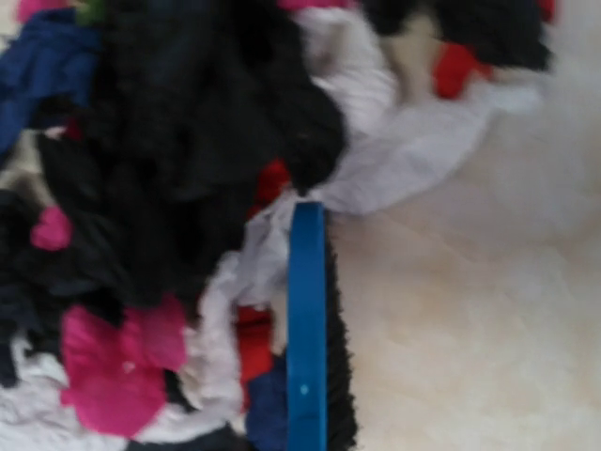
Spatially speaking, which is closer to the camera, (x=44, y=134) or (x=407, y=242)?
(x=44, y=134)

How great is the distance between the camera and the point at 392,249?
18.2 centimetres

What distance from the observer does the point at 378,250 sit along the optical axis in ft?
0.596

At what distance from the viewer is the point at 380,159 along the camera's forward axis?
0.176 metres

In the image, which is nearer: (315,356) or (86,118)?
(315,356)

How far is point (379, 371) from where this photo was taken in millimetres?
187

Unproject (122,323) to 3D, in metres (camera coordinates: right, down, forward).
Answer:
(-0.062, 0.035, 0.163)

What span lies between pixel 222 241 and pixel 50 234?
0.223ft

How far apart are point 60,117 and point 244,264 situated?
8.5 cm

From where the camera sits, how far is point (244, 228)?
159mm

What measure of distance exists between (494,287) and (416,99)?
0.269ft

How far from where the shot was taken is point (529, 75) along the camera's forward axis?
177 millimetres

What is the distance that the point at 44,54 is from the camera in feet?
0.471

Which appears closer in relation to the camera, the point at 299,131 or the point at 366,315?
the point at 299,131

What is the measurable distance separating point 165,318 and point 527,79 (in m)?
0.166

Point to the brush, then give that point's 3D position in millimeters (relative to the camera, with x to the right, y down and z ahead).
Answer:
[306, 310], at (3, 24, 134)

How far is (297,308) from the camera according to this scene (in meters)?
0.135

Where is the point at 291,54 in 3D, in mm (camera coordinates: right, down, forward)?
(-1, -57, 154)
